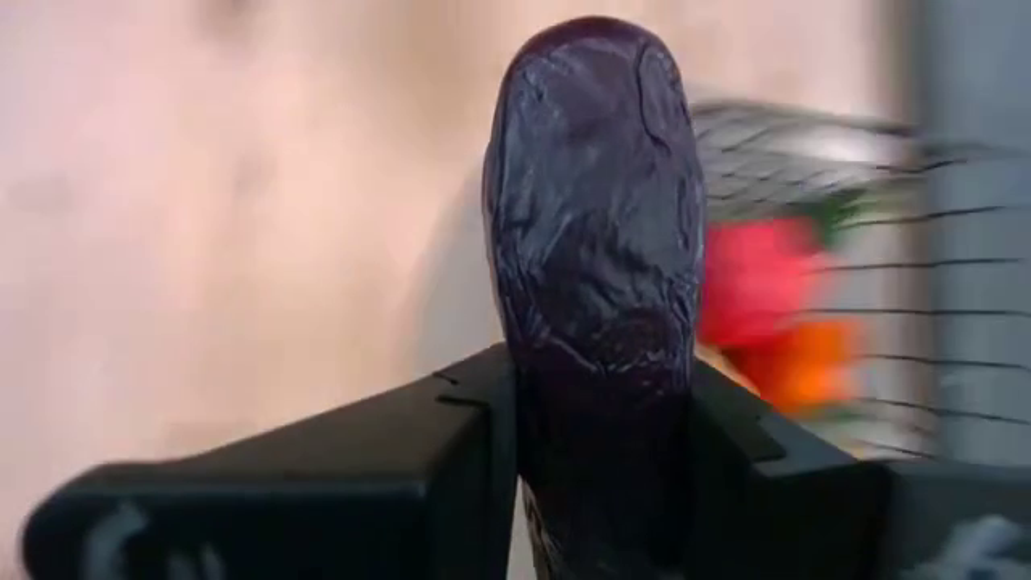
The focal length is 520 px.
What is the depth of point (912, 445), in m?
0.418
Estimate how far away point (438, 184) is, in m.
0.294
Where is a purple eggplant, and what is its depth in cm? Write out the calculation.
Pixel: (595, 242)
Edge pixels: (496, 298), (699, 298)
Size in the image = 699 - 496 = 203 px
Physical size: about 3.3 cm
Distance from the camera = focal length * physical size / size in the image = 520 * 3.3 / 203 = 8.5 cm
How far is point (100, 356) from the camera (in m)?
0.236
